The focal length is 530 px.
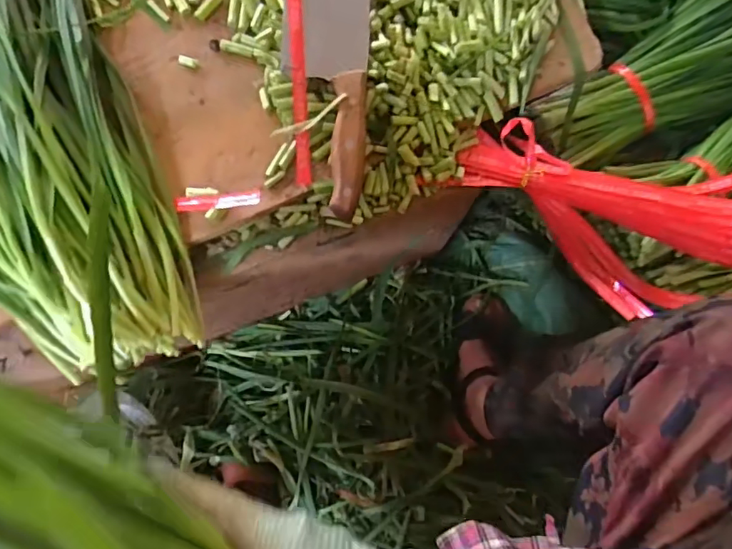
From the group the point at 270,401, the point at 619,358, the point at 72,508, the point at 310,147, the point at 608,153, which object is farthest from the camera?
the point at 270,401

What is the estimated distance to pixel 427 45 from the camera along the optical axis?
1.575 feet

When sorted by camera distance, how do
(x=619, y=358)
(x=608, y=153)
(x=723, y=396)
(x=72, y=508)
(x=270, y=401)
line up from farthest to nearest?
(x=270, y=401) → (x=608, y=153) → (x=619, y=358) → (x=723, y=396) → (x=72, y=508)

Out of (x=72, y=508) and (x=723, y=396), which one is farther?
(x=723, y=396)

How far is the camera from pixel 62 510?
19.1cm

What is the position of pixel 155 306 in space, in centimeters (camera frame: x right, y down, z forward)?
(-16.5, 2.6, 42.1)

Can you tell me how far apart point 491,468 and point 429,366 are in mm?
150

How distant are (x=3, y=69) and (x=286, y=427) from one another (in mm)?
433

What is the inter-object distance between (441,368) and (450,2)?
410mm

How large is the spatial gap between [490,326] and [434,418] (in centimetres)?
14.0

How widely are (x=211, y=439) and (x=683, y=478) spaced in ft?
1.599

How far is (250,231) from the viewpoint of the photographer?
0.465 metres

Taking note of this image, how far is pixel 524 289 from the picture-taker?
0.721 meters

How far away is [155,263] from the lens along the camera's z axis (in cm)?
42.3

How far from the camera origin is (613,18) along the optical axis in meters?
0.563

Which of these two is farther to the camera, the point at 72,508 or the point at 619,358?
the point at 619,358

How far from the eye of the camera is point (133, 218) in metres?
0.421

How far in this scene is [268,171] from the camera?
46.0 centimetres

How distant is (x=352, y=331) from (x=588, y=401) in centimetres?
31.3

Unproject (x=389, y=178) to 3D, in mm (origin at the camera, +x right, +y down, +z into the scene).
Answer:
(21, -83, 467)

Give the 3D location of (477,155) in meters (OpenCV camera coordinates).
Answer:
(0.100, -0.105, 0.478)

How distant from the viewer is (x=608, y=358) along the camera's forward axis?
1.393ft

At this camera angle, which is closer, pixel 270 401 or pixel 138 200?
pixel 138 200
